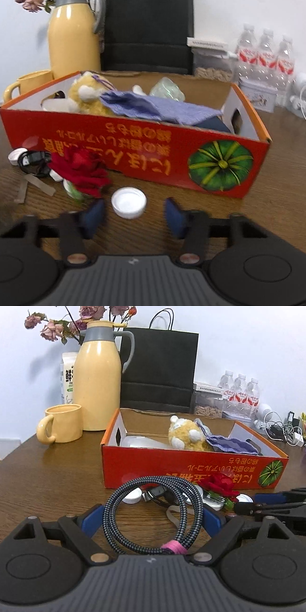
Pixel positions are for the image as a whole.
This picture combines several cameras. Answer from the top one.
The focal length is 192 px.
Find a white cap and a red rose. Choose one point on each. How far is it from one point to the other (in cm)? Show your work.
White cap: pixel (129, 203), depth ≈ 16.3 cm
Red rose: pixel (81, 170), depth ≈ 15.9 cm
Offset across the image ≈ 5.0 cm
Depth offset = 16.3 - 15.9 = 0.4 cm
Distance = √(offset across the image² + depth offset²) = √(5.0² + 0.4²) = 5.0 cm
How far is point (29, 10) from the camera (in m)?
0.39
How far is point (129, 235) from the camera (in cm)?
14.8
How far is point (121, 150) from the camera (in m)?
0.18
